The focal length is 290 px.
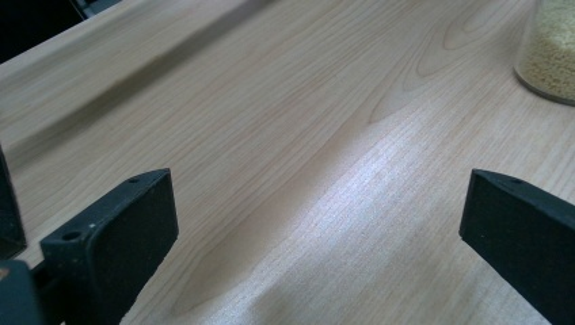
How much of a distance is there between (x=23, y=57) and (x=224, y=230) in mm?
411

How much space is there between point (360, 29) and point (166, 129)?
157 mm

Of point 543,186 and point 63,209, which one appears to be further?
point 63,209

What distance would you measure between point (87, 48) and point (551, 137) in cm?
41.7

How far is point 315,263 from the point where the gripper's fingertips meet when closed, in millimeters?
34

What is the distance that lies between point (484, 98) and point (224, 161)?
0.459 ft

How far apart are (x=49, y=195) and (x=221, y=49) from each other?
16.4 cm

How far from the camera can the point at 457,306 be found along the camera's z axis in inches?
3.80

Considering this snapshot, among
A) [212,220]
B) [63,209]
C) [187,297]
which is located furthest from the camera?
[63,209]

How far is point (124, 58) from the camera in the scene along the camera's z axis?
0.946 feet

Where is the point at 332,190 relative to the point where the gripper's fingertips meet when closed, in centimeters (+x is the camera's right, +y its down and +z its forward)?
(1.1, 0.6, 2.3)

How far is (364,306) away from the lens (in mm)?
103

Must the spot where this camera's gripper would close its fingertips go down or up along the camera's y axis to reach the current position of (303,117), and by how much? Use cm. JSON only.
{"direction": "up", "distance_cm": 3.3}

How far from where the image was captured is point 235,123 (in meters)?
0.18

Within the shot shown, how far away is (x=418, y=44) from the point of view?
189mm

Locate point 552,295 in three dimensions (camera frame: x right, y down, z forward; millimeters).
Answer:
(56, 28, 62)

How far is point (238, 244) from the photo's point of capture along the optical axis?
129 millimetres

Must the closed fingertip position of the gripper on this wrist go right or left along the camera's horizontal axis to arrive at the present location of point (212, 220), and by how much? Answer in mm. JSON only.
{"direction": "left", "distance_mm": 46}

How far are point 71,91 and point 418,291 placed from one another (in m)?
0.32

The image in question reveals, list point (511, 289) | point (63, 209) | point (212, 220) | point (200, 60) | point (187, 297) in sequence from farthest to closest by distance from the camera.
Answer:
point (200, 60) → point (63, 209) → point (212, 220) → point (187, 297) → point (511, 289)

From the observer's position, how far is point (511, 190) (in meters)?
0.07

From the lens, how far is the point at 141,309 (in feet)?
0.40

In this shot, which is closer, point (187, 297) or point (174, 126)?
point (187, 297)

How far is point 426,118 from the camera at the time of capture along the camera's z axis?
0.488 ft

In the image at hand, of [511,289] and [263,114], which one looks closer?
[511,289]

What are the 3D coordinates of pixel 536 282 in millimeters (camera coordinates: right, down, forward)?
(55, 27, 65)

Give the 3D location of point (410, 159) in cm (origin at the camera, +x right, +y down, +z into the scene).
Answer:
(5.7, -0.2, 13.6)
